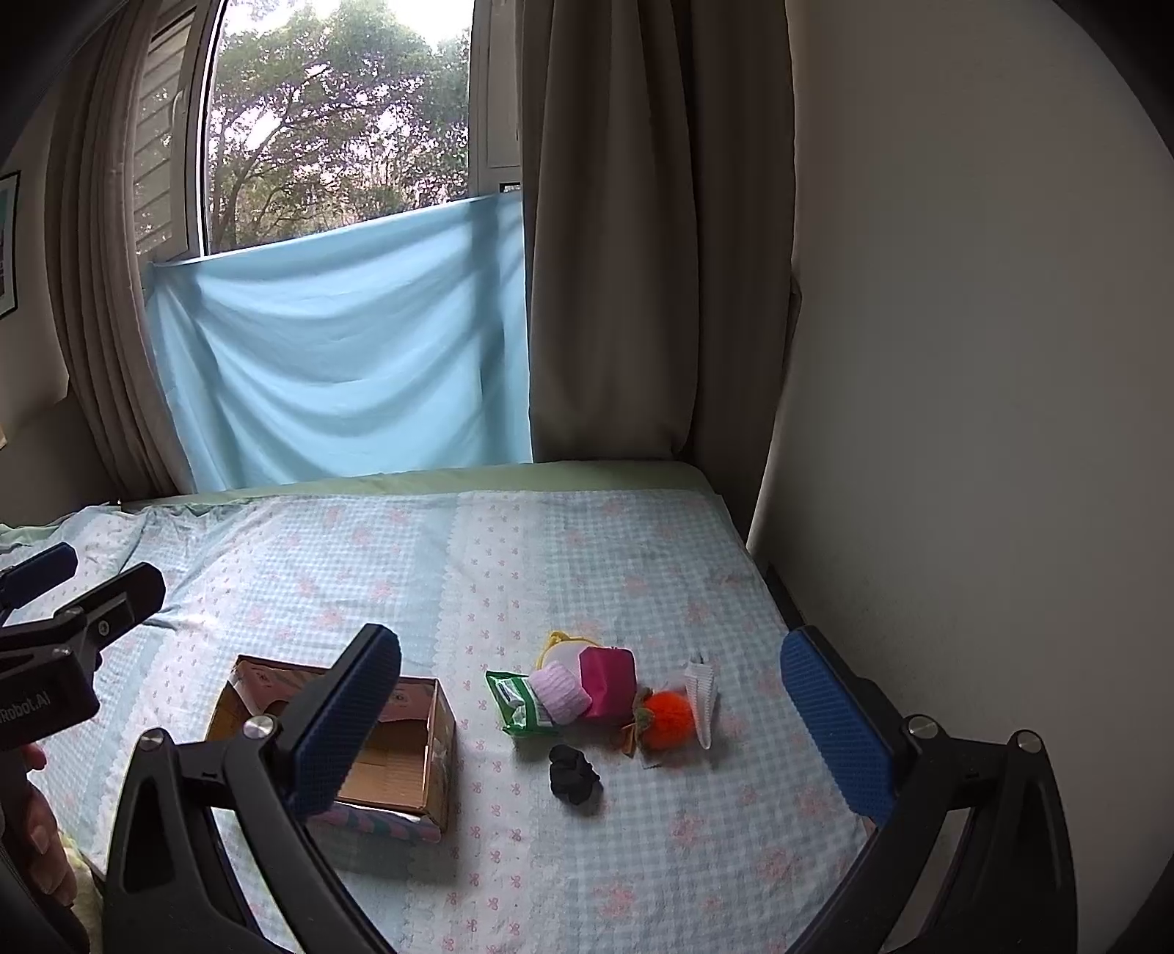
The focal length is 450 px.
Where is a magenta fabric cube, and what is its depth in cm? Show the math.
Position in the image: (607, 683)
Edges: (582, 687), (637, 684)
Span in pixels = √((637 − 582)² + (687 − 684)²) = 55 px
Actual span ≈ 6.9 cm
Distance from the camera = focal length × actual span ÷ span in pixels = 450 × 6.9 ÷ 55 = 56.5 cm
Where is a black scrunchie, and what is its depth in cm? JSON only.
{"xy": [574, 778], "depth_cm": 43.2}
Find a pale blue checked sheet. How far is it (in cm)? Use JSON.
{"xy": [661, 845], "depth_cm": 38.7}
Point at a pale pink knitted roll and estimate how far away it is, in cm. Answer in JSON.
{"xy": [560, 690], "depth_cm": 51.0}
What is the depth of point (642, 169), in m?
0.654
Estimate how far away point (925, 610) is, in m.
0.501
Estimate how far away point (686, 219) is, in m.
0.748
